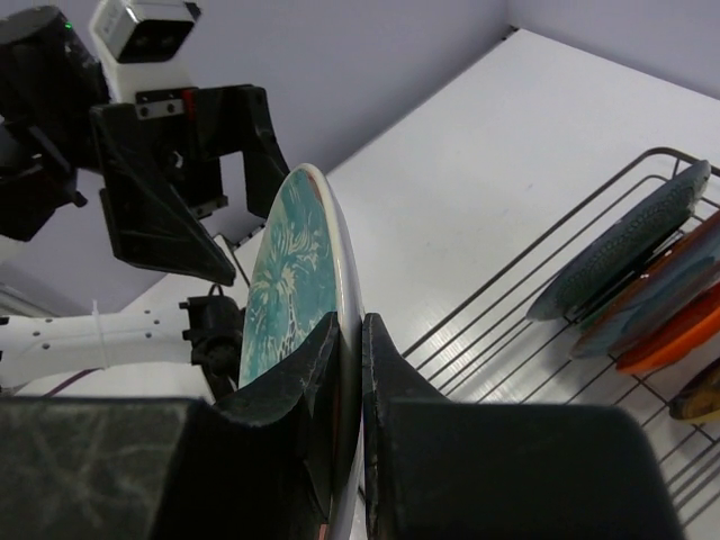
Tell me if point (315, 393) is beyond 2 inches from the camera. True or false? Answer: True
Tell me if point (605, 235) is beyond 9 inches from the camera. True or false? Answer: True
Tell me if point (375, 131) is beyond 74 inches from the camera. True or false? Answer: False
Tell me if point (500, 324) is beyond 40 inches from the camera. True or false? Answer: False
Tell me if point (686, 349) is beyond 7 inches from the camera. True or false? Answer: True
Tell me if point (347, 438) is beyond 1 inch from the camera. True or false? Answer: True
